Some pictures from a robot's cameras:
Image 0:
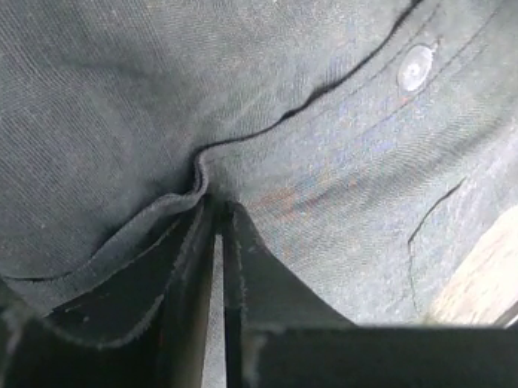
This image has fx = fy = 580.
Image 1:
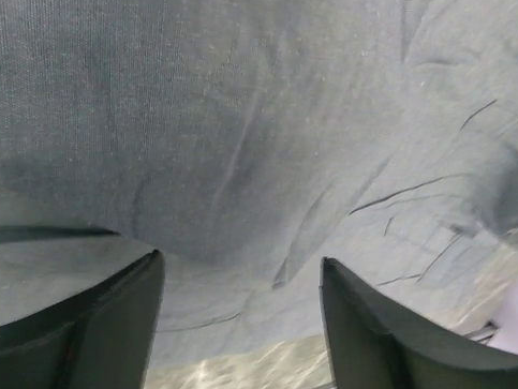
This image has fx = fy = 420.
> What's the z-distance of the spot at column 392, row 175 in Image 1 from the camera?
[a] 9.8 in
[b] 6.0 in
a
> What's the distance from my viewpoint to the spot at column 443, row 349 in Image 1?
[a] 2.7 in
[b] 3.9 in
a
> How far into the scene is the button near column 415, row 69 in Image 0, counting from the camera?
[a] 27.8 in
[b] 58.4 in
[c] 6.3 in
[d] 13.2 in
c
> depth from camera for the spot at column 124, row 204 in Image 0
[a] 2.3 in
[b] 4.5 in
b
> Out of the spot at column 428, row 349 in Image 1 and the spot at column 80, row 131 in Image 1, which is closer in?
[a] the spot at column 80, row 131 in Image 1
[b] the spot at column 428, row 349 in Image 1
b
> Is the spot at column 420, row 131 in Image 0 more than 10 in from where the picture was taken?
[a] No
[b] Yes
a
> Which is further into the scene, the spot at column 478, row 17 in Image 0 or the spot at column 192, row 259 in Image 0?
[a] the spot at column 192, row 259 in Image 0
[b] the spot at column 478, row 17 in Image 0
b
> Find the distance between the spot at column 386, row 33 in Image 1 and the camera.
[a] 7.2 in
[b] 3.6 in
a
